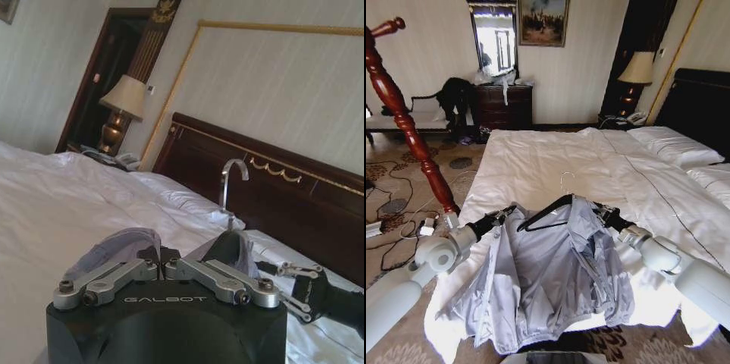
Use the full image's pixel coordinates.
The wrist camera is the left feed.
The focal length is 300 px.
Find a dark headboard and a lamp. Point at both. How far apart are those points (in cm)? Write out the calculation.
Dark headboard: pixel (291, 197), depth ≈ 182.9 cm
Lamp: pixel (120, 102), depth ≈ 263.6 cm
Offset across the image ≈ 136.3 cm
Depth offset = 263.6 − 182.9 = 80.7 cm
Straight-line distance = √(offset across the image² + depth offset²) = √(136.3² + 80.7²) = 158.4 cm
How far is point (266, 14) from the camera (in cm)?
218.2
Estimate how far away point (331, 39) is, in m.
1.857
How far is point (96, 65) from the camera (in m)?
3.720
